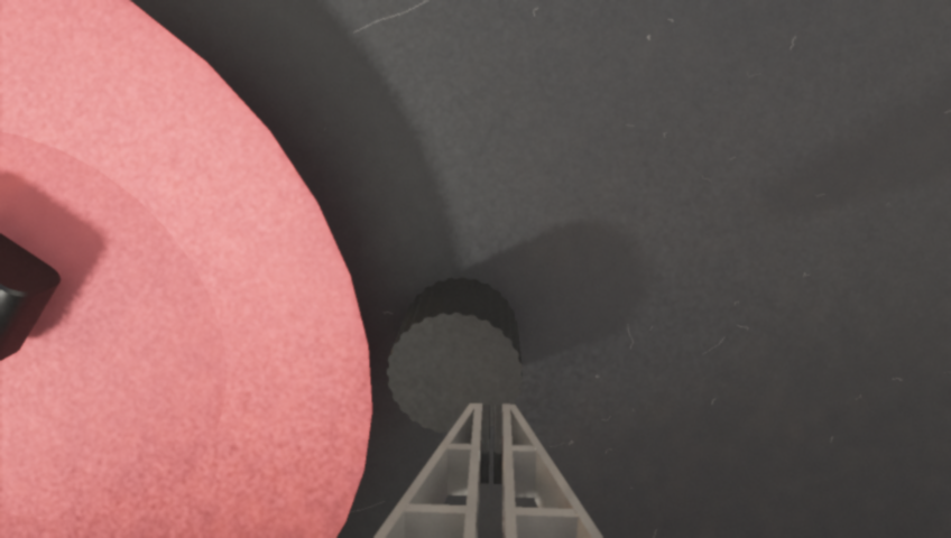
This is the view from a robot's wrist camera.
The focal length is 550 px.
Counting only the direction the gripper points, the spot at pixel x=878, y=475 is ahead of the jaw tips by 60 millimeters.
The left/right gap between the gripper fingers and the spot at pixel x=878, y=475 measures 135 millimeters right.
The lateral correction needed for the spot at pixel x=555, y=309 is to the right.
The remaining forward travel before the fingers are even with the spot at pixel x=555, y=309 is 60 millimeters.
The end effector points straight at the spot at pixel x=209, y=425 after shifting 97 millimeters left and 40 millimeters down.
